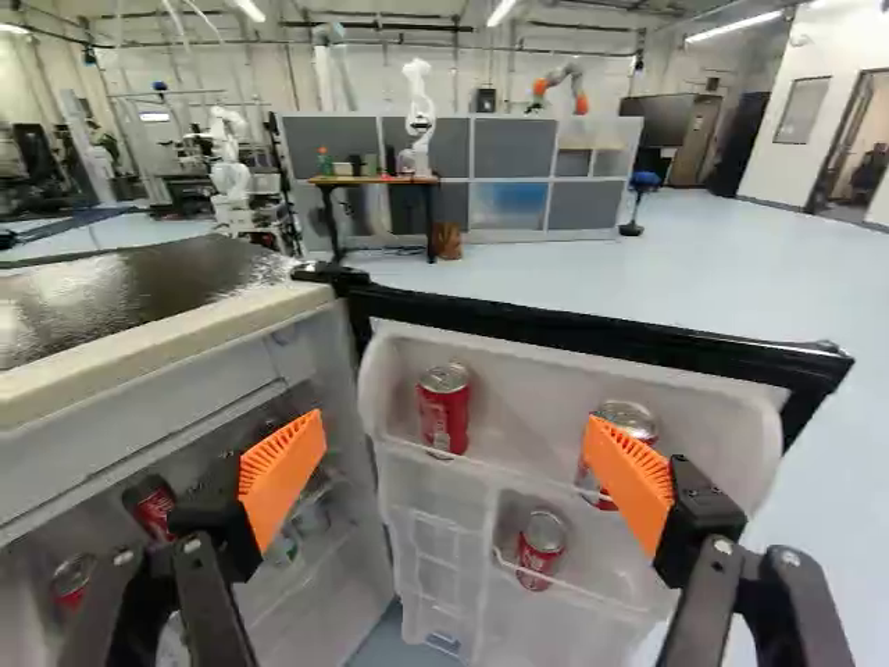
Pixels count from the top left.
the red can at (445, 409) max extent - 0.097 meters
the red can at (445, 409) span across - 0.054 meters
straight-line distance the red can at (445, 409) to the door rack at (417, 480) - 0.144 meters
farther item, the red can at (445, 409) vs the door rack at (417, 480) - the door rack
